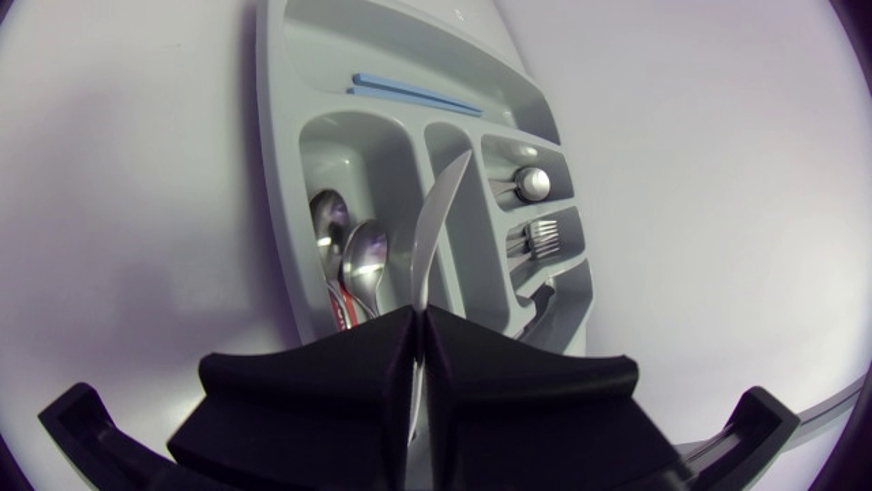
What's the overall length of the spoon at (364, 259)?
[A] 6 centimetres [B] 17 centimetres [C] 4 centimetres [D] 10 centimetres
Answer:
[C] 4 centimetres
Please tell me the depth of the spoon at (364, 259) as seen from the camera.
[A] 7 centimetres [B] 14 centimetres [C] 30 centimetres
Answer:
[B] 14 centimetres
